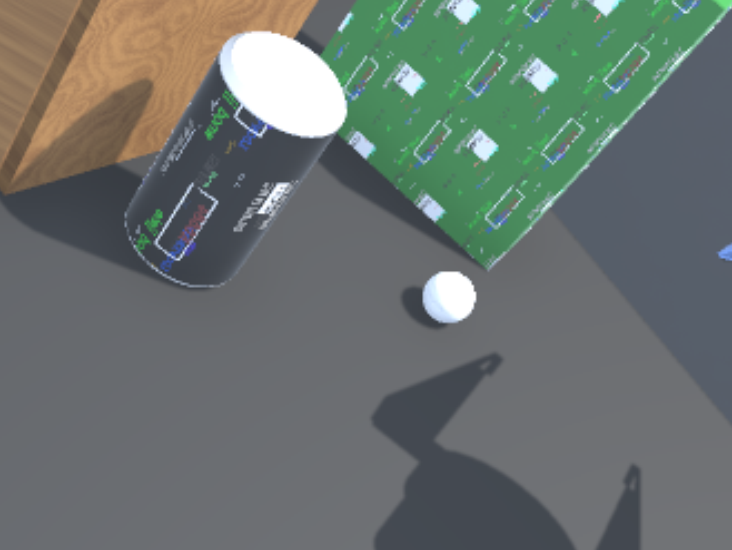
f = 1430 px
Estimate the camera's range to the can @ <234, 159>.
A) 35.3 centimeters
B) 123.8 centimeters
C) 66.1 centimeters
C) 66.1 centimeters

Would you say the ball @ <448, 297> lies more than 37 centimeters from where the camera is?
A) Yes
B) No
A) Yes

Camera distance of the spot at <612, 56>?
A) 141.9 centimeters
B) 76.7 centimeters
B) 76.7 centimeters

I want to know how far the spot at <92, 99> is from the camera.
A) 44.7 centimeters
B) 29.3 centimeters
C) 104.1 centimeters
D) 68.2 centimeters
D) 68.2 centimeters

I'd like the distance from the camera to the box @ <523, 23>.
A) 55.9 centimeters
B) 78.3 centimeters
B) 78.3 centimeters

Say the depth of the spot at <156, 52>.
A) 34.9 centimeters
B) 68.9 centimeters
C) 17.6 centimeters
D) 136.2 centimeters
B) 68.9 centimeters

